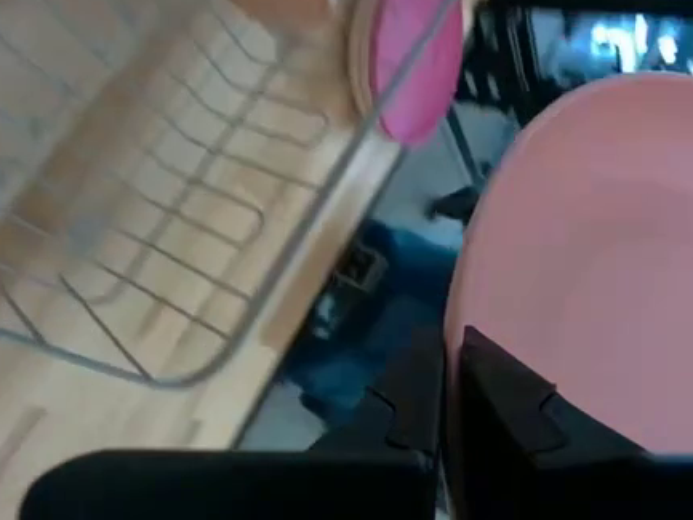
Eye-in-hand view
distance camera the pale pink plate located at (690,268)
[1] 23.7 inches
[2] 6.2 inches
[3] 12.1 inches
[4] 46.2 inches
2
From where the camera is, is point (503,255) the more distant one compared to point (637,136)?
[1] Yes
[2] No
2
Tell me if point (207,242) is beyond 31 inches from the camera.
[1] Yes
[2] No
2
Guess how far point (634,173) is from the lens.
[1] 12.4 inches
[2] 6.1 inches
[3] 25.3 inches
2
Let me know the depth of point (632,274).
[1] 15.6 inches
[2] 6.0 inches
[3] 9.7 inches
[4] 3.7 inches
2
